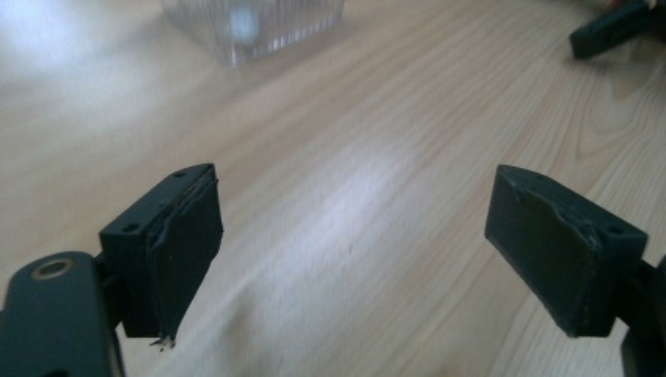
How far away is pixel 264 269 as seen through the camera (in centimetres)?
13.5

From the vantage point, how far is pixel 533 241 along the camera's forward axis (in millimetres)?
82

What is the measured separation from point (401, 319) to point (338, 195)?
0.060 m

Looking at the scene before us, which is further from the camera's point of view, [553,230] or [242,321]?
[242,321]

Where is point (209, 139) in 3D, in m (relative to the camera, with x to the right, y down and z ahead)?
(-0.062, -0.025, 0.170)

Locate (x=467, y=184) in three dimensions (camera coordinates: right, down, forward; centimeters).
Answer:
(6.6, -0.2, 16.8)

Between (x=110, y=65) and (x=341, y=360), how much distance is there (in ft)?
0.657

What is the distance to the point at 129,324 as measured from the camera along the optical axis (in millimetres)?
71

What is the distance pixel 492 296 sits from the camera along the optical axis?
0.450 feet

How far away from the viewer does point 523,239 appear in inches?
3.35

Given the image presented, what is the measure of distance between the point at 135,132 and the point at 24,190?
0.166ft

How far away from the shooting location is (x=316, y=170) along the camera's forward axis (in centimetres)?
16.5

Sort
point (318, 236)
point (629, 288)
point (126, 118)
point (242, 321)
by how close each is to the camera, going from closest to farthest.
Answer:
point (629, 288) < point (242, 321) < point (318, 236) < point (126, 118)

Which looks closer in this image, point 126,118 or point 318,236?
point 318,236

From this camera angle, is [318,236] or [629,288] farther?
[318,236]

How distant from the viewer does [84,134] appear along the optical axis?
0.165 metres

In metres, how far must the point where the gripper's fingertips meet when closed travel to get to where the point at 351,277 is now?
0.042

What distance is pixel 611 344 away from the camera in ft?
0.417

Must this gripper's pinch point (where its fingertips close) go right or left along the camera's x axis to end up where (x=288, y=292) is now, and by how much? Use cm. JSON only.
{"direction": "left", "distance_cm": 2.7}

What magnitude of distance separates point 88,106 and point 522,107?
0.243 metres

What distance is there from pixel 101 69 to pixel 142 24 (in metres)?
0.048

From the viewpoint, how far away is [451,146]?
0.182 metres

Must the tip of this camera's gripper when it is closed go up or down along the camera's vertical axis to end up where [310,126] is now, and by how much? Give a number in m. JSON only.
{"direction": "up", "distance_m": 0.035}

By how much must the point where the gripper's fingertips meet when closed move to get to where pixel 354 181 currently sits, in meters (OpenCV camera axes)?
(0.000, -0.005, 0.052)

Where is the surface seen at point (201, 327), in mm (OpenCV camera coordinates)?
(-47, 50, 121)

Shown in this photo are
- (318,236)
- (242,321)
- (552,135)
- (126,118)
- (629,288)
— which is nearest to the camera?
(629,288)

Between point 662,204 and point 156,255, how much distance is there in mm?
227
